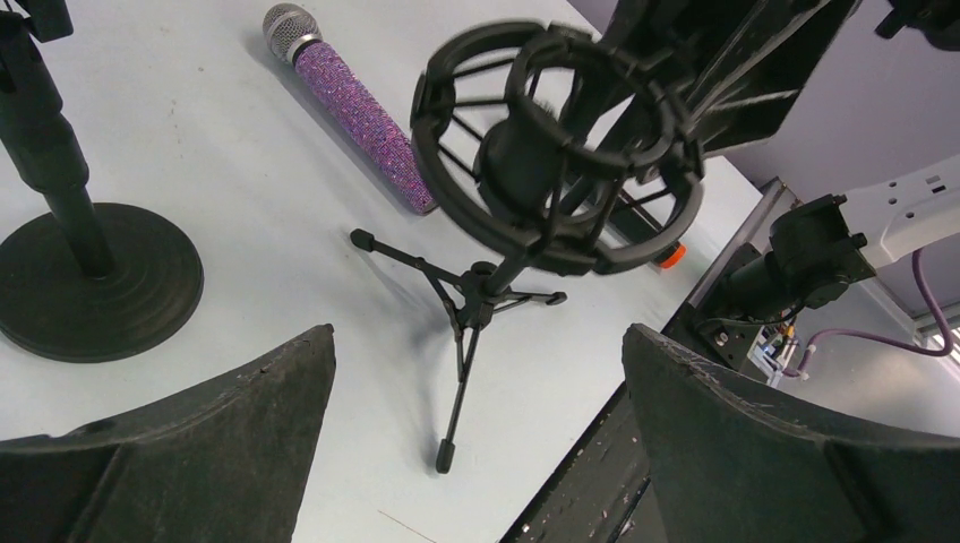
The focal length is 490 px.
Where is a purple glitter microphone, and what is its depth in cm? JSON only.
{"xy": [352, 108], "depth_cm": 42.7}
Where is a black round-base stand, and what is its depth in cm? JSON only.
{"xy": [96, 277], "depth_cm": 29.7}
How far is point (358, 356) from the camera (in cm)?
36.0
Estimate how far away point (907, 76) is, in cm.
61.3
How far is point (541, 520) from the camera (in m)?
0.355
